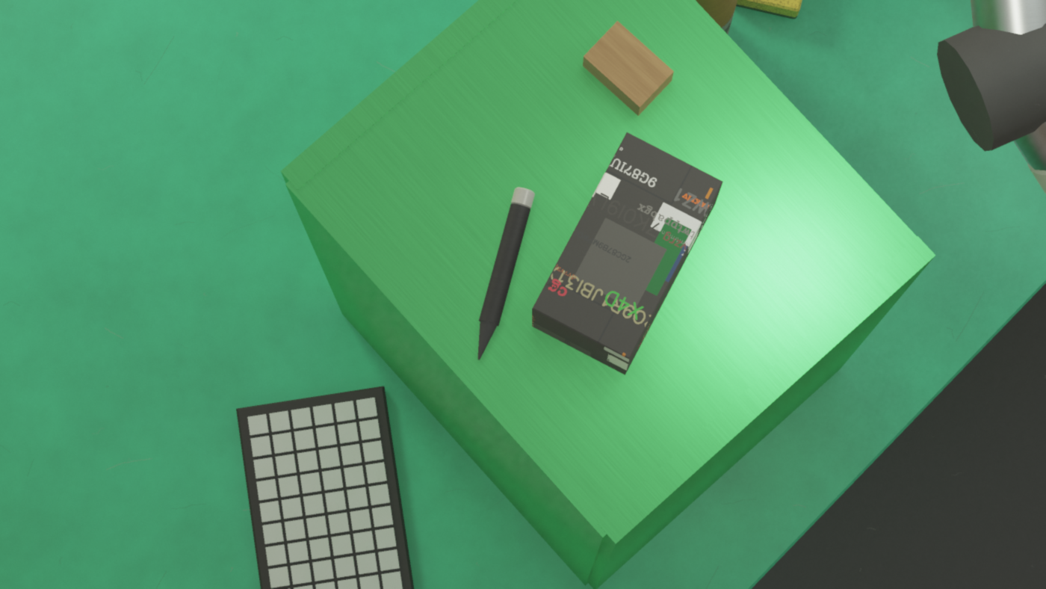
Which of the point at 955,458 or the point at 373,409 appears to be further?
the point at 955,458

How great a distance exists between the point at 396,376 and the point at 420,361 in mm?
362

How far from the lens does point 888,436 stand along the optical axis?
226.2 cm

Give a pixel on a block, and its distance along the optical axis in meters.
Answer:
(627, 68), 1.734 meters

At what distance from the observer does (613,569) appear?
7.053 ft

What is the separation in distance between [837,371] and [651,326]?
0.555 metres

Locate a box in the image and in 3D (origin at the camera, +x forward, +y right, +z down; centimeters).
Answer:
(625, 253), at (166.3, 6.6, -2.6)

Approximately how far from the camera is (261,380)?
2.271 meters

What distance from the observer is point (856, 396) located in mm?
2268

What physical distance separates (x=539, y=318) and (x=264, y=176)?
67.7cm

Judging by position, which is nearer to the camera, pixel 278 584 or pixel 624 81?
pixel 624 81

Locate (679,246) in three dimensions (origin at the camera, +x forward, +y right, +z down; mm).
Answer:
(1664, 100, -31)

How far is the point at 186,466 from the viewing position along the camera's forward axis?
2.259m

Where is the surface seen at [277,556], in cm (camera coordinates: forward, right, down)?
(222.8, -21.1, 22.5)

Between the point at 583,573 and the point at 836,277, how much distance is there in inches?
19.46

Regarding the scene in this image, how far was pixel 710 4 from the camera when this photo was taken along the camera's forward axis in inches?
84.82

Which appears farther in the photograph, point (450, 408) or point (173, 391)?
point (173, 391)

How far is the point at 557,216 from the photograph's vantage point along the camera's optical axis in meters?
1.742

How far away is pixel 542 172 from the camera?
174.8 cm
